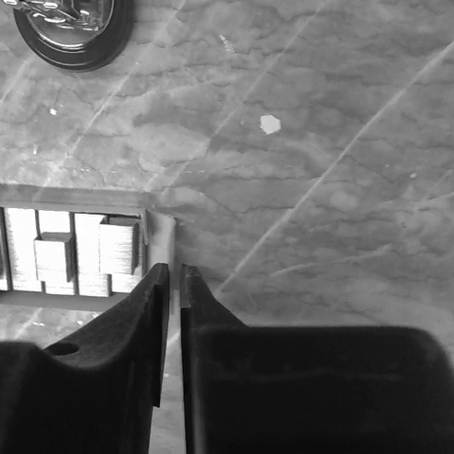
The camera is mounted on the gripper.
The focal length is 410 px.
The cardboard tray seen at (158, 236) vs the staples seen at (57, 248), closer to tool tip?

The cardboard tray

